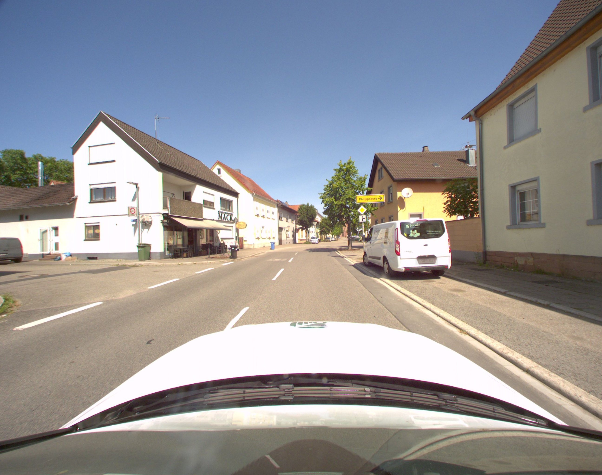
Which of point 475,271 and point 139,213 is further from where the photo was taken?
point 139,213

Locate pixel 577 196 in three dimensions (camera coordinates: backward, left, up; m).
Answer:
(-6.19, -7.49, 1.08)

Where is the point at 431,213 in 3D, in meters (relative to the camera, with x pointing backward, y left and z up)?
(-19.48, -10.91, 1.90)

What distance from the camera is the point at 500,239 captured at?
8.79m

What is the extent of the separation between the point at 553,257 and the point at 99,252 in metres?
24.2

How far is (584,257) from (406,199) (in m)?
14.1

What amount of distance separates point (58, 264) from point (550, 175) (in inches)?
999

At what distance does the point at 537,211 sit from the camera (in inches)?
284

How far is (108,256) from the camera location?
52.5 feet

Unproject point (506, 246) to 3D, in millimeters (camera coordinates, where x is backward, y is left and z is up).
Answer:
(-8546, -7639, -383)

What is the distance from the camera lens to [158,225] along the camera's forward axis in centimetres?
1515

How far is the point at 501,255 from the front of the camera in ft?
28.7

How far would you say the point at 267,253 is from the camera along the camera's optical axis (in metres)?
22.7

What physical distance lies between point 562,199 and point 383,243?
512cm

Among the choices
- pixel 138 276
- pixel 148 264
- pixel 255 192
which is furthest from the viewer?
pixel 255 192

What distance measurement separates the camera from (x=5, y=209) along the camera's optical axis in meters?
17.8

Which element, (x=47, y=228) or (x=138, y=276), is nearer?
(x=138, y=276)

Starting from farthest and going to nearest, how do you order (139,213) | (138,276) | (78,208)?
1. (78,208)
2. (139,213)
3. (138,276)

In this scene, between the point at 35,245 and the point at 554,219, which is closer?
the point at 554,219

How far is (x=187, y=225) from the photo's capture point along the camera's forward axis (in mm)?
15585

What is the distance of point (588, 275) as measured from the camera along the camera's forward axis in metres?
5.95

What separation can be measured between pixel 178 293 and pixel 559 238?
36.8 feet

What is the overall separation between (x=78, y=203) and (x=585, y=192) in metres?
26.3
